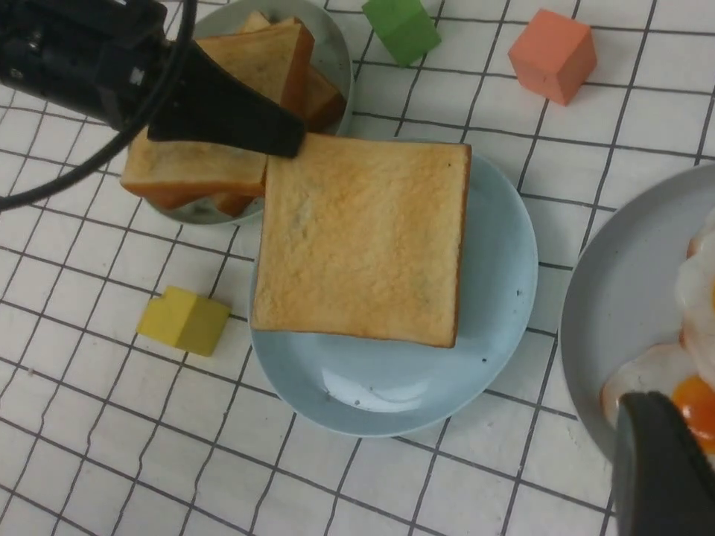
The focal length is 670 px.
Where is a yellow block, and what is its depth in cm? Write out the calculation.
Pixel: (184, 318)
Edges: (173, 346), (193, 292)
Size in pixels = sqrt((193 - 173)^2 + (346 - 292)^2) = 58 px
Actual size ≈ 3.6 cm
Depth = focal length * actual size / size in pixels = 670 * 3.6 / 58 = 41.6 cm
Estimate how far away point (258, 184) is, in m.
0.416
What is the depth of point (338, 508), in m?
0.390
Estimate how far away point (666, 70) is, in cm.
40.6
